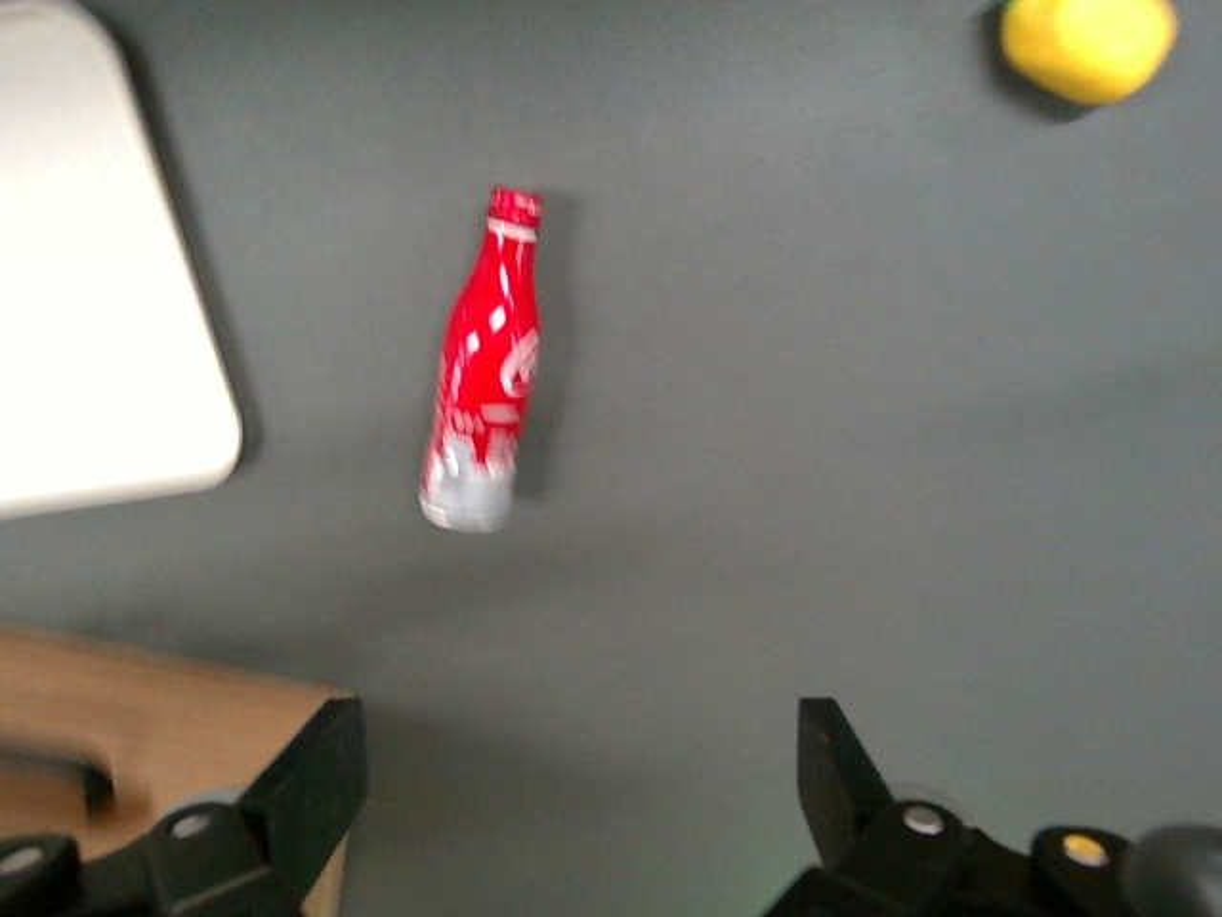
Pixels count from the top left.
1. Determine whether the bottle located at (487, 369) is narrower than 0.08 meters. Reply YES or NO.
YES.
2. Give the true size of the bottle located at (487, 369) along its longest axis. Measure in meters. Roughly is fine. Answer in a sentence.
The object referred to as the bottle located at (487, 369) is roughly 0.19 meters long.
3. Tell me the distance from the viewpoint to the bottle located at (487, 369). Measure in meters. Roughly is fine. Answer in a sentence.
The range from the camera to the bottle located at (487, 369) is 0.39 meters.
